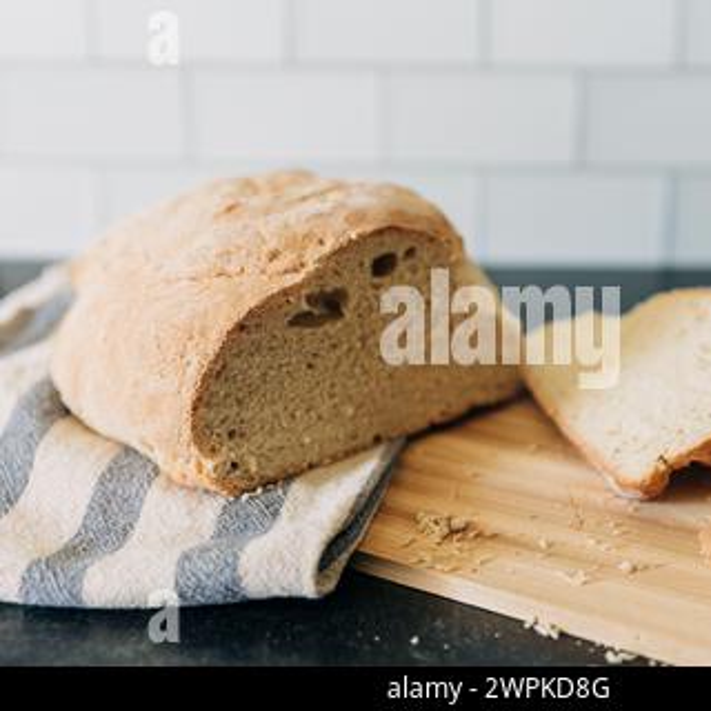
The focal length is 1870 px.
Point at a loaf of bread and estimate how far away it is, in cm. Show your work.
Pixel: (261, 327)
Endpoints: (56, 358), (487, 283)
Size in pixels = √((487 − 56)² + (358 − 283)²) = 437 px
Actual size ≈ 21.8 cm
Depth = focal length × actual size ÷ size in pixels = 1870 × 21.8 ÷ 437 = 93.3 cm
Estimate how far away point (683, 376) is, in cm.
96.5
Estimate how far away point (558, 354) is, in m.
1.034
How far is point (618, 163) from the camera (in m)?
1.274
